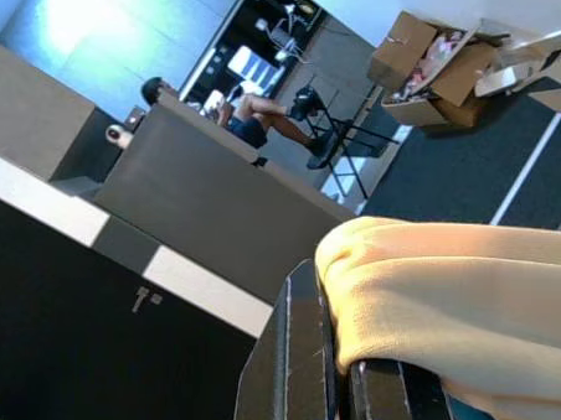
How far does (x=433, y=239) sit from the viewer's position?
0.090 meters

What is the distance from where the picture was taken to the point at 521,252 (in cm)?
9.0

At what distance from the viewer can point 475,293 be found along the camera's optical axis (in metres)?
0.080

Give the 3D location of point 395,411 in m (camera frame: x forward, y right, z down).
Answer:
(0.065, 0.015, 0.026)

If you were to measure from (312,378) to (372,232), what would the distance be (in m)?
0.033

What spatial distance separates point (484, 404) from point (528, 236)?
34 mm

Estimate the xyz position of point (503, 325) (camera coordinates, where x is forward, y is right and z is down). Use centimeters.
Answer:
(7.8, 3.5, 1.8)

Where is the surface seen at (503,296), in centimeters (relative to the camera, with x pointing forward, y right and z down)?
(8.0, 3.6, 1.4)

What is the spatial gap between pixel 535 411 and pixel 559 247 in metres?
0.031

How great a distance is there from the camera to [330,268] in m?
0.089

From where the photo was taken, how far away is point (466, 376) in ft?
0.238

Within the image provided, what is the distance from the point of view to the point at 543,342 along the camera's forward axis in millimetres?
78

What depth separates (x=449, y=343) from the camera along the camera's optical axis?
0.073 metres

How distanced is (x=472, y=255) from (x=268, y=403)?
0.149ft

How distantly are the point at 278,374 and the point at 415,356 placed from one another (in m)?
0.020

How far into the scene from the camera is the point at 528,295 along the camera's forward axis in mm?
80

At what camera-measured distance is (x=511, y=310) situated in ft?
0.261
